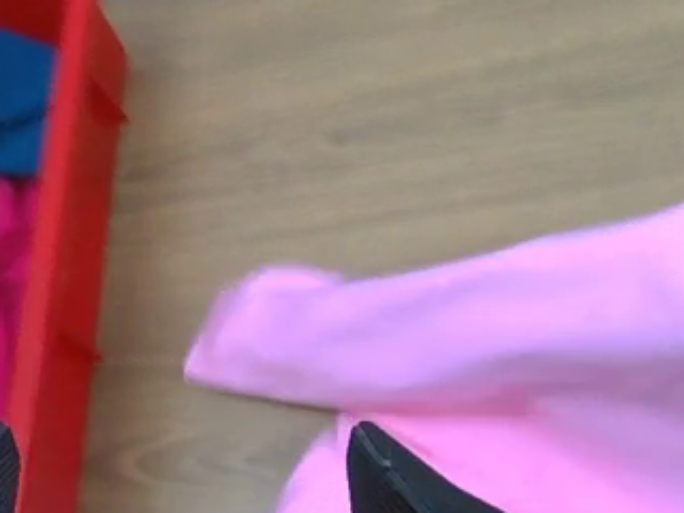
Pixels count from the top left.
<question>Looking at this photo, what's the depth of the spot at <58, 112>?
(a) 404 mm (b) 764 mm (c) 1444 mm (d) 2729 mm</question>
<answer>(a) 404 mm</answer>
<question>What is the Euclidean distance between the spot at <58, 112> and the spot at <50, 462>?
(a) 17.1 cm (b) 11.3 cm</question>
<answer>(a) 17.1 cm</answer>
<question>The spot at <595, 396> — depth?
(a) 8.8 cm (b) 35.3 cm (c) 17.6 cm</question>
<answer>(b) 35.3 cm</answer>
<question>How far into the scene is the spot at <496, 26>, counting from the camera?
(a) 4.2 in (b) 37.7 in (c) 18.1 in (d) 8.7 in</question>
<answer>(c) 18.1 in</answer>
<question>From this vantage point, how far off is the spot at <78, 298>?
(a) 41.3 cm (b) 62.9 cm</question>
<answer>(a) 41.3 cm</answer>
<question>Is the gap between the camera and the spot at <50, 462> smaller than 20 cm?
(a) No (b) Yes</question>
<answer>(a) No</answer>
